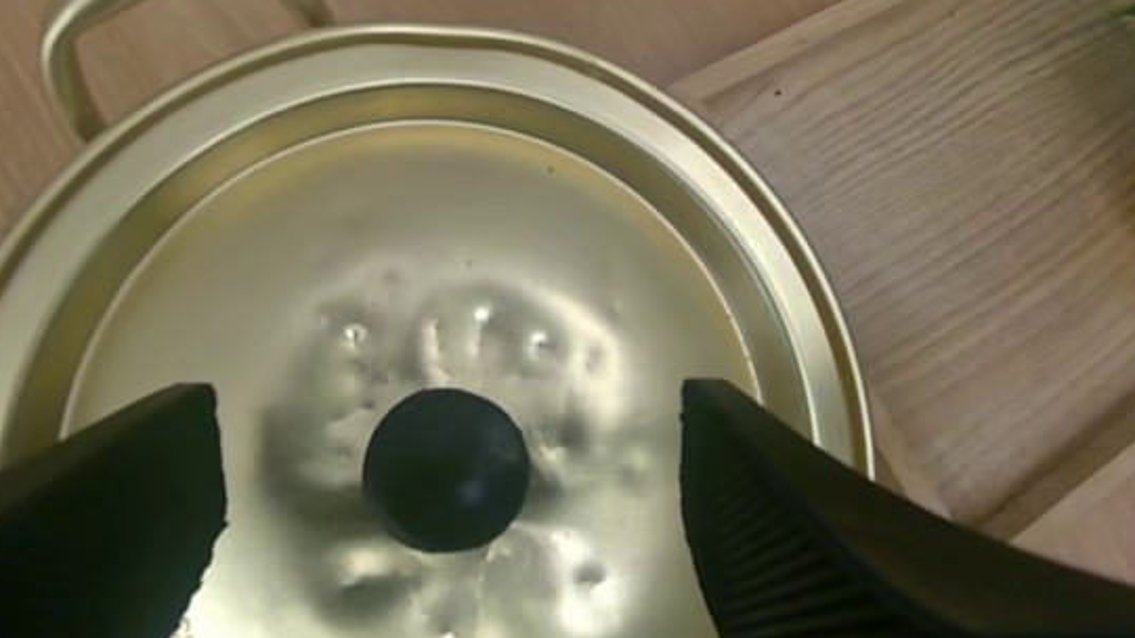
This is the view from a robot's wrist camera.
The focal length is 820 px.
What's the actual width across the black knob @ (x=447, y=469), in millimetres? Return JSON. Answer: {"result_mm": 26}
